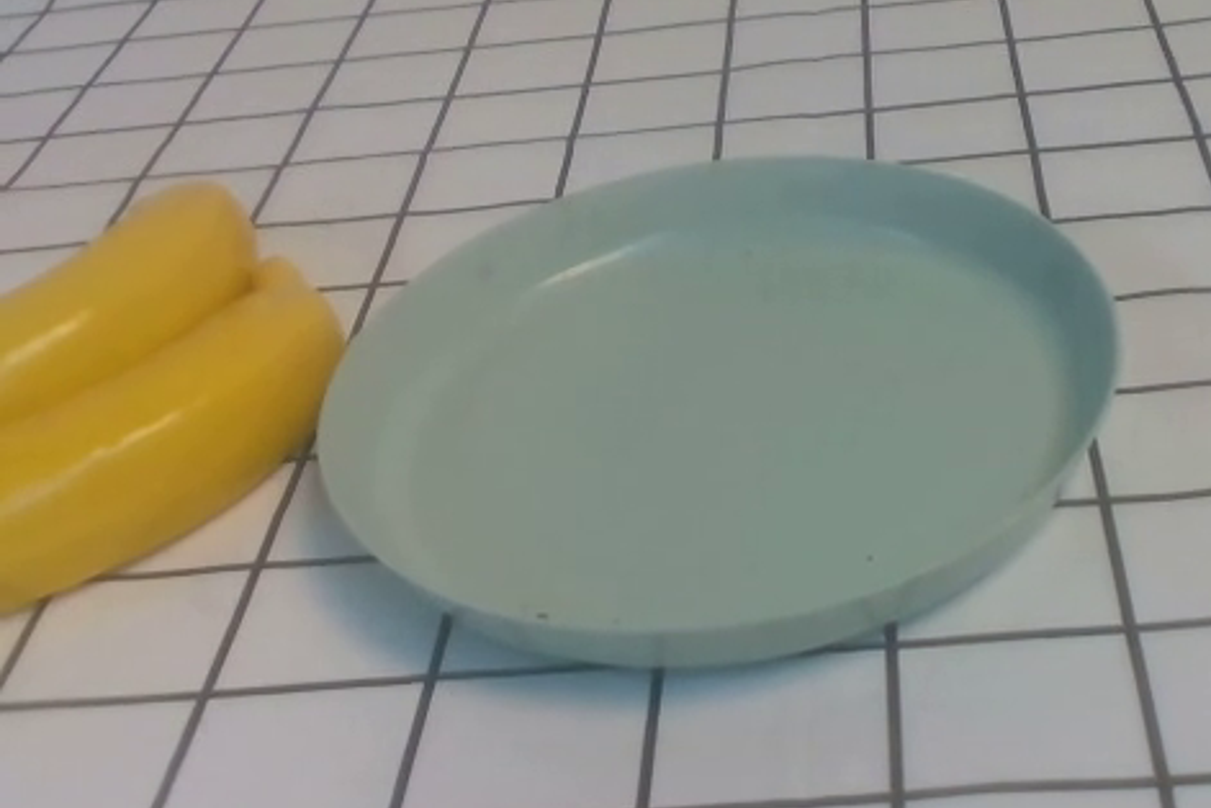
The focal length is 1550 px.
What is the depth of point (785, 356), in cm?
40.3
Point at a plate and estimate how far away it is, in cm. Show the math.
Pixel: (723, 413)
Edge pixels: (325, 413), (1099, 413)
Size in the image = 1099 - 325 = 774 px
Actual size: about 18.6 cm
Depth = focal length * actual size / size in the image = 1550 * 18.6 / 774 = 37.2 cm
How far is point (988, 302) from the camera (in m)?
0.408
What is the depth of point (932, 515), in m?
0.348
